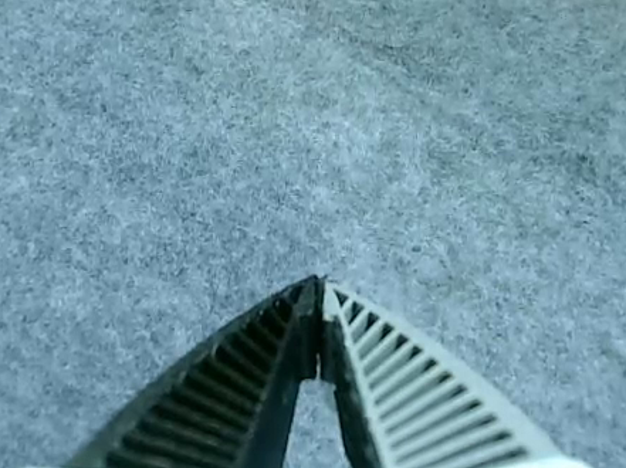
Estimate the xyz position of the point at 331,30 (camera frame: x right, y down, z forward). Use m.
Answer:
(0.006, -0.065, 0.201)

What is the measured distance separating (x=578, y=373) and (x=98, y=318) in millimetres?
127

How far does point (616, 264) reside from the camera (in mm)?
176

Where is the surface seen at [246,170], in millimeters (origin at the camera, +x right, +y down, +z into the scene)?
(-19, -18, 186)

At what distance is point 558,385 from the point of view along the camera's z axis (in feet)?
0.546

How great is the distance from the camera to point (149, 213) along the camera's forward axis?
0.598 feet

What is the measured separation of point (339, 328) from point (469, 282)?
7.1cm

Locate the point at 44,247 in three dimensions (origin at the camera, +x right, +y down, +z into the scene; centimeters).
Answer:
(-7.2, 0.3, 18.0)

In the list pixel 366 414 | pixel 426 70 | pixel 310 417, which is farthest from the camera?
pixel 426 70

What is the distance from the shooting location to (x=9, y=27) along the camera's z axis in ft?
0.664

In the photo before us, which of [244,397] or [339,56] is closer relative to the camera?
[244,397]

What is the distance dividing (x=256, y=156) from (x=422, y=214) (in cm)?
5.1

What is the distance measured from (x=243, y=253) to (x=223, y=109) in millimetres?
45

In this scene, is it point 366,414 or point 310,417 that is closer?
point 366,414

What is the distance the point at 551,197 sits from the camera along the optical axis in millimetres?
182

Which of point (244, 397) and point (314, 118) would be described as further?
point (314, 118)

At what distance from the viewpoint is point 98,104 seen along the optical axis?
7.62 inches

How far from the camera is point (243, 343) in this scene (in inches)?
4.32

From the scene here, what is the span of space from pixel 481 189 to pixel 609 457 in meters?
0.077

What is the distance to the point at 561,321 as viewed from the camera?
0.171 meters

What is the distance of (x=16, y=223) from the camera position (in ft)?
0.597

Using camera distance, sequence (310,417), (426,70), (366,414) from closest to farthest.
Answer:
(366,414) → (310,417) → (426,70)

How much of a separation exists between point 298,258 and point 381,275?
0.023 m
